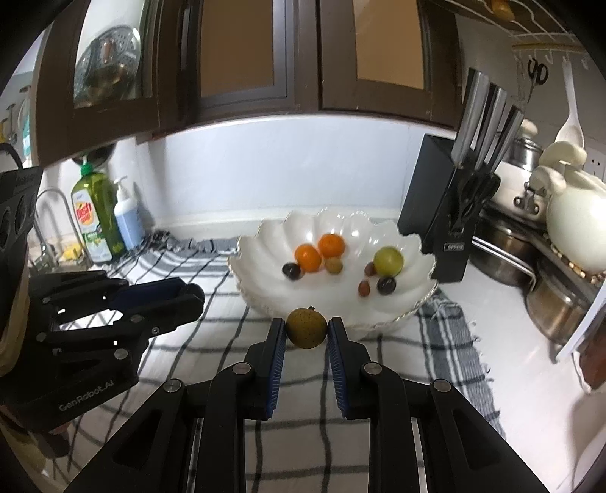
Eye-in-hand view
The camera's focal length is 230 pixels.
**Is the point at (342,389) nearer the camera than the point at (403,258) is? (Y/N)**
Y

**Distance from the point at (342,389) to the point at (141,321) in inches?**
4.1 in

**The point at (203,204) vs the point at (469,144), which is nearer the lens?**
the point at (469,144)

